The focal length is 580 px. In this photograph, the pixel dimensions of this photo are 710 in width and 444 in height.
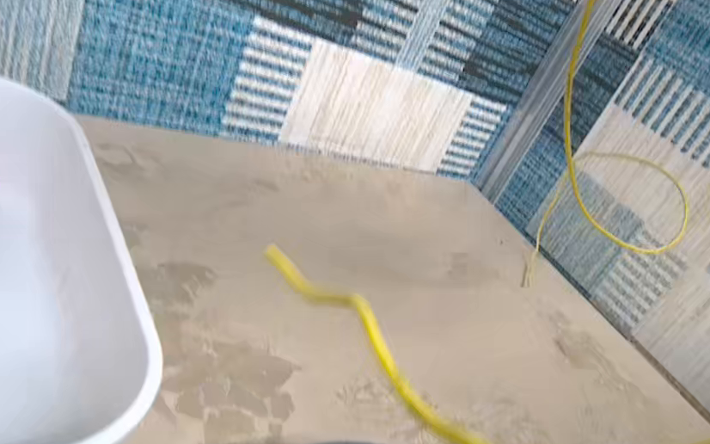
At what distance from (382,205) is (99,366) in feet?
1.295

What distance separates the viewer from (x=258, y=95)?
1.967 ft

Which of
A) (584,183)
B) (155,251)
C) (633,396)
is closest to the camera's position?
(155,251)

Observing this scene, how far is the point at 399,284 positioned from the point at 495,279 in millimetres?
152

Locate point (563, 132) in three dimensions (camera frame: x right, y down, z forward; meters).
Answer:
(0.286, -0.114, 0.793)

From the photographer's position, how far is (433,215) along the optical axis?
662 millimetres

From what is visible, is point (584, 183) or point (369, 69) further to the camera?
point (584, 183)

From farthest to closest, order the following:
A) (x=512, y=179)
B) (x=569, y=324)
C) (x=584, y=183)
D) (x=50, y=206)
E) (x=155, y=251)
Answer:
1. (x=512, y=179)
2. (x=584, y=183)
3. (x=569, y=324)
4. (x=155, y=251)
5. (x=50, y=206)

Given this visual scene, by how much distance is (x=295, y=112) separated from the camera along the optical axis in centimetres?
63.4

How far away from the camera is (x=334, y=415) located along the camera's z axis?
0.339 m

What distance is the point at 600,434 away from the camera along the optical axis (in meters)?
0.455

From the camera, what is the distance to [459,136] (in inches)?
31.04

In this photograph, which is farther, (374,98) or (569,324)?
(374,98)

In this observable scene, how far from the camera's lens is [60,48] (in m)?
0.485

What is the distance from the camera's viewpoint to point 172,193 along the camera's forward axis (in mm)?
450

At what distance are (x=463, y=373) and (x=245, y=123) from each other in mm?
331

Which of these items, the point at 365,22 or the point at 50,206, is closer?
the point at 50,206

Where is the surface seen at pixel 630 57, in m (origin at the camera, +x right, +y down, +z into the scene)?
(0.346, -0.191, 0.726)

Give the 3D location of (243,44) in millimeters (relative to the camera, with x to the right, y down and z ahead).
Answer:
(-104, -154, 565)

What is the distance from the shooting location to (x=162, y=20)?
515mm

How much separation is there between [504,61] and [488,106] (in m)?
0.058

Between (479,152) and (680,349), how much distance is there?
355 mm

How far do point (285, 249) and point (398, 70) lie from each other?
0.301 m
